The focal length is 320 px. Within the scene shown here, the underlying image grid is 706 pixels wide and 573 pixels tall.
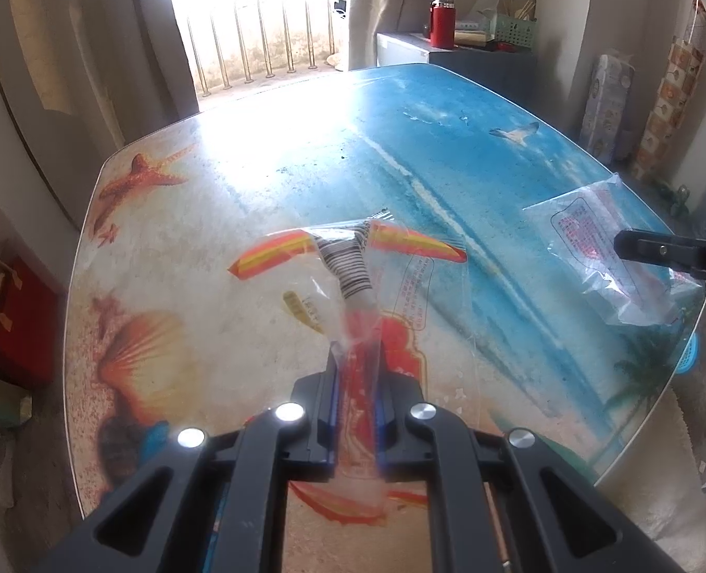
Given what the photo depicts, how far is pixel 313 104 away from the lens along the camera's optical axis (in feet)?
1.201

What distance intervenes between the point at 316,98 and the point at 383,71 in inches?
6.17

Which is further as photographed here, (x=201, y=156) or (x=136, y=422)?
(x=201, y=156)

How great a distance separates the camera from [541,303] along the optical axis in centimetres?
19.0

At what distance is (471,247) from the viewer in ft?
0.717

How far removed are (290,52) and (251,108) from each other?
1.848m

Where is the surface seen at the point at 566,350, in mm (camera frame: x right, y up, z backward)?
(135, -43, -169)

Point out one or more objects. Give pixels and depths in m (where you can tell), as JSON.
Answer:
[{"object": "beach-print table", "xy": [304, 161], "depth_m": 0.287}, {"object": "barcode", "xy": [351, 265]}]

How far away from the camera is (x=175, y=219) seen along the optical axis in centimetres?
25.1

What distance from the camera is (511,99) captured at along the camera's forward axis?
1006mm

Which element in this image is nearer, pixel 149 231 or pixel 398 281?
pixel 398 281

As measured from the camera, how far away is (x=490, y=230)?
8.97 inches

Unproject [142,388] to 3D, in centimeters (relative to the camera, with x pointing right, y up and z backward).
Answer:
(-13.4, -6.6, -16.5)

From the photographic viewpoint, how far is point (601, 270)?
156mm

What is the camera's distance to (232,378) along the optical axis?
0.171 metres

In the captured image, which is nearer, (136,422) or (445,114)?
(136,422)

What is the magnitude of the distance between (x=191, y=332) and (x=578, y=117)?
159.3 cm

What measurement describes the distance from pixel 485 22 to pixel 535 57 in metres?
0.247
